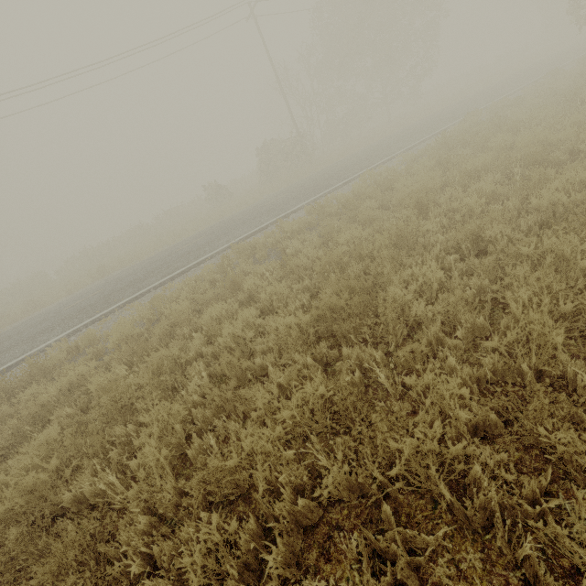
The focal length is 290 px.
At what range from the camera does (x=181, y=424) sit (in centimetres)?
348

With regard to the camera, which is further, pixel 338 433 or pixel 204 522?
pixel 338 433

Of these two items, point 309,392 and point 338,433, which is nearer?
point 309,392

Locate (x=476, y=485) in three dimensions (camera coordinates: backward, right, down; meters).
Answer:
(-1.97, 1.24, 1.30)

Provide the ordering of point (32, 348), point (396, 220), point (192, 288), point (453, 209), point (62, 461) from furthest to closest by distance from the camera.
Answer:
point (32, 348), point (192, 288), point (396, 220), point (453, 209), point (62, 461)

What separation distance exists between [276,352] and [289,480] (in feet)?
6.36

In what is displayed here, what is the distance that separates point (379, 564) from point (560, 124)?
10585 millimetres

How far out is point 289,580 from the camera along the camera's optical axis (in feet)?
7.04

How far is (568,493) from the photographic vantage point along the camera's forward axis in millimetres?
1971

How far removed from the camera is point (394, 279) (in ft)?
14.4

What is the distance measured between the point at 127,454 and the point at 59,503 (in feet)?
2.63

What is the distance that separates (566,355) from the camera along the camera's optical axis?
2.58 meters

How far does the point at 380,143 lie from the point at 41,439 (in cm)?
2091

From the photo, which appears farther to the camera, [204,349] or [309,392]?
[204,349]

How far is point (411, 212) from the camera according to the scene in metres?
6.32

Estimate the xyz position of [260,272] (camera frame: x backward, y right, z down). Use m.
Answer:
(-7.10, -0.79, -0.50)

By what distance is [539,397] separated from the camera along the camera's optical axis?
2.05m

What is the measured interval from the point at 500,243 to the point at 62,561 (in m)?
5.96

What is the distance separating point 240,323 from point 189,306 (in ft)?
6.83

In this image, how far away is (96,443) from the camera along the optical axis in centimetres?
385

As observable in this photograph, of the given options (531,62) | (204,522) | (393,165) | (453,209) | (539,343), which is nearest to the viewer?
(204,522)

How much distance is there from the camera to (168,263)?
12016mm

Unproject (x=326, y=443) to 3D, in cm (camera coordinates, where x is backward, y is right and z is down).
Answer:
(-296, 34, 152)
